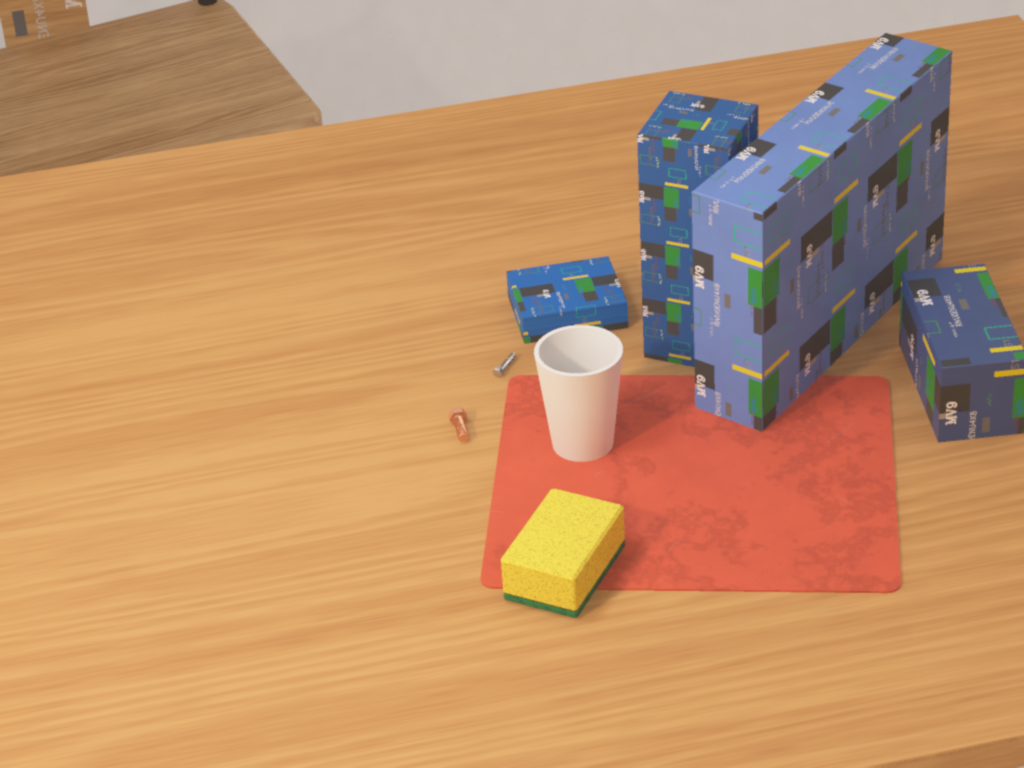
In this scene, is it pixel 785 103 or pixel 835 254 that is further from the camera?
pixel 785 103

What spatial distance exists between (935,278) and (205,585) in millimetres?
607

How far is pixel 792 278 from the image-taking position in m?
1.92

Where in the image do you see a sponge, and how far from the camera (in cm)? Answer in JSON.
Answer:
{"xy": [563, 553], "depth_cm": 179.8}

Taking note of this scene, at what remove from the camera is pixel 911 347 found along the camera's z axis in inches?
78.79

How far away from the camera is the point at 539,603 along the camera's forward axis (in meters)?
1.80

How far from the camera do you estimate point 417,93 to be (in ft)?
14.32

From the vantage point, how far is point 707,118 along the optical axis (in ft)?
6.39

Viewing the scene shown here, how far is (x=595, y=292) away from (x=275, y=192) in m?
0.36

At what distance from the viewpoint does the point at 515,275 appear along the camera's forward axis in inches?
83.16

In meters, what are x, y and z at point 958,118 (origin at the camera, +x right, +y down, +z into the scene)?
(0.401, -0.238, 2.330)

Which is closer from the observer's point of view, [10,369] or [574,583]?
[574,583]

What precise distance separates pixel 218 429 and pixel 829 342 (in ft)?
1.57

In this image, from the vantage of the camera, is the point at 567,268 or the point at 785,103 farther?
the point at 785,103

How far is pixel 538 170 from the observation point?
7.533 feet

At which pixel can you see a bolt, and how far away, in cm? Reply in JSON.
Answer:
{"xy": [459, 422], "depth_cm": 197.9}

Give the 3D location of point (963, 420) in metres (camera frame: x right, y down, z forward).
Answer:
(0.336, 0.027, 1.931)

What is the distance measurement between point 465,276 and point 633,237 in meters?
0.15

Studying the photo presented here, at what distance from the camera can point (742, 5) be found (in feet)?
14.96
